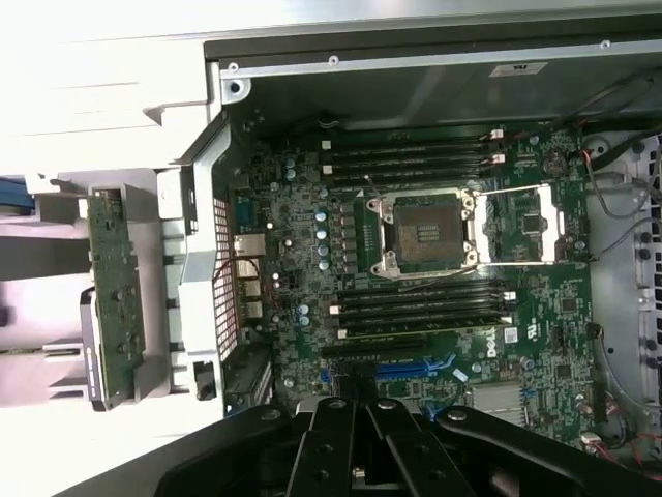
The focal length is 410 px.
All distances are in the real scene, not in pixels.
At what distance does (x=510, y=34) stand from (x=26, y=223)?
0.381m

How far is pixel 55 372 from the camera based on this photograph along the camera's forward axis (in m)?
0.364

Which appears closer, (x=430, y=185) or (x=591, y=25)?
(x=591, y=25)

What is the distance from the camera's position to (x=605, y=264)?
0.367 m

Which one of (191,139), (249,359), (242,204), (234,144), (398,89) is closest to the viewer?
(191,139)

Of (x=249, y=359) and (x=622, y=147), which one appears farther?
(x=622, y=147)

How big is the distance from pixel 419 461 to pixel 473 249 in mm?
291

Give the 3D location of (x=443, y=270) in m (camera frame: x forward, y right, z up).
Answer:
(0.352, 0.098, -0.015)

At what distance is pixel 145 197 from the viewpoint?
357mm

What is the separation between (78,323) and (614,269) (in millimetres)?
491

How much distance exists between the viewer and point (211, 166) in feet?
0.706

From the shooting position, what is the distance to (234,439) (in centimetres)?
9.1

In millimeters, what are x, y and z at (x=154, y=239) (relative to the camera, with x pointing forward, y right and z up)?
(365, -158, 13)

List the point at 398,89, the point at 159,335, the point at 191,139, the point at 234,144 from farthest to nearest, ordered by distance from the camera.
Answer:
the point at 159,335 > the point at 398,89 > the point at 234,144 > the point at 191,139

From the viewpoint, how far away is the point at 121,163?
23.9 centimetres

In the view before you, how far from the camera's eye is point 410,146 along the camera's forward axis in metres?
0.350

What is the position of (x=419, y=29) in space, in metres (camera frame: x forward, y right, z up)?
(0.198, 0.044, 0.110)

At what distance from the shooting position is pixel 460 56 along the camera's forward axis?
7.97 inches

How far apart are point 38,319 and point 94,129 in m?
0.222

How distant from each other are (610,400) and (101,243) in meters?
0.445

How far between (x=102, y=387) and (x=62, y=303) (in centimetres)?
11.7

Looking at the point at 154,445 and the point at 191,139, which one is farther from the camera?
the point at 154,445

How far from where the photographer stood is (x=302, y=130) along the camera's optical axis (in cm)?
33.7
